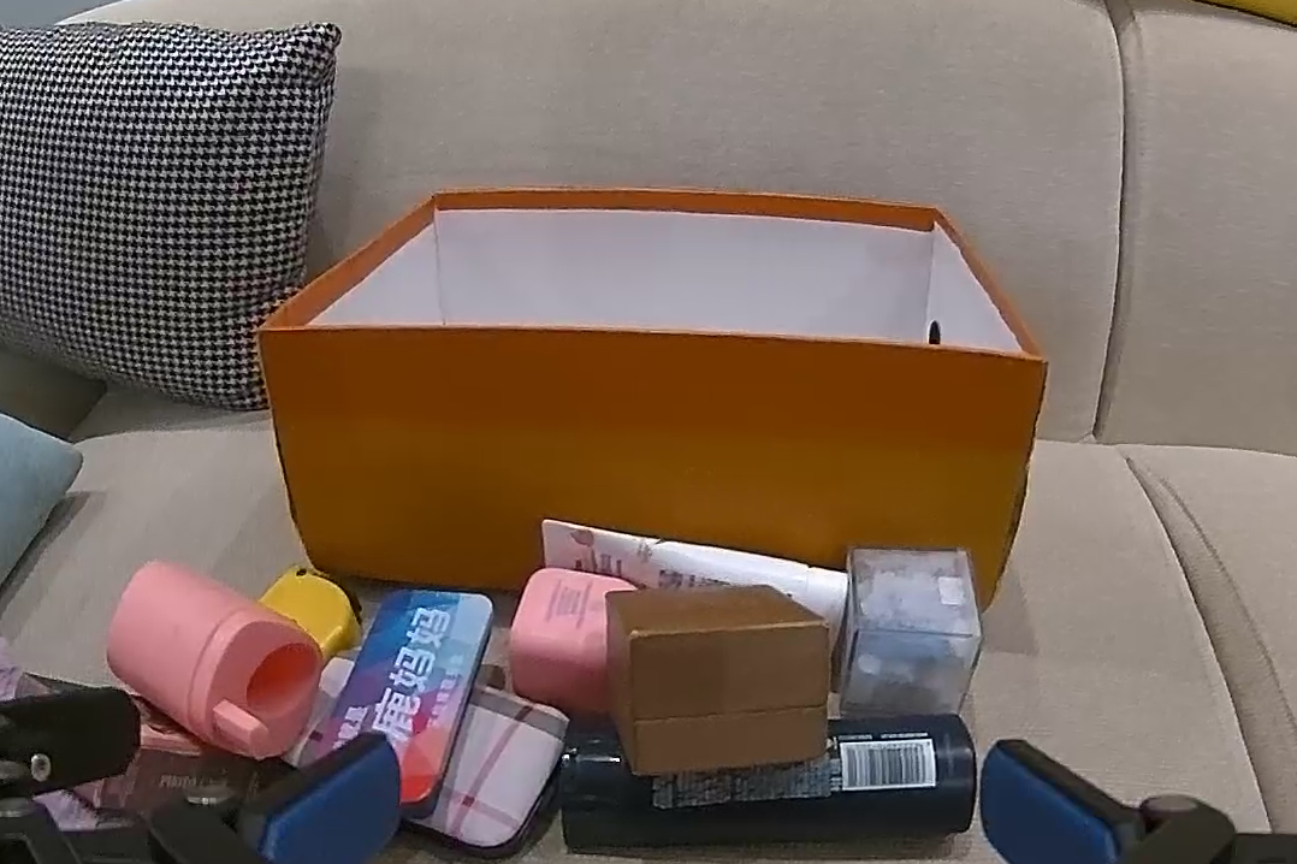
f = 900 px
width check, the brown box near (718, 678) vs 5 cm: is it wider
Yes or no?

Yes

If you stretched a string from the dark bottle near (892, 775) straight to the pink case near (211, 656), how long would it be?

22.3 cm

